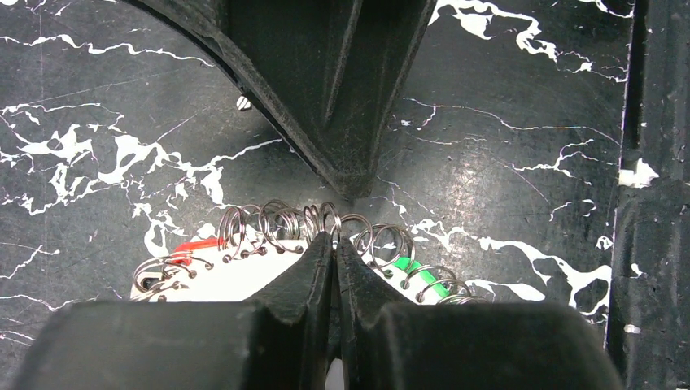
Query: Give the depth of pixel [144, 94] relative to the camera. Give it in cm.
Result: approx. 19.0 cm
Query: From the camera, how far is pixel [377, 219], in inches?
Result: approx. 6.6 in
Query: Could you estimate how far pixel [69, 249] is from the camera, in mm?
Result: approx. 173 mm
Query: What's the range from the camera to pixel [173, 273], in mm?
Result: approx. 159 mm
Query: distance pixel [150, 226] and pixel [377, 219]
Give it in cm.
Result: approx. 11.2 cm
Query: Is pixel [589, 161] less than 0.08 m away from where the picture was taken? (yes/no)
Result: no
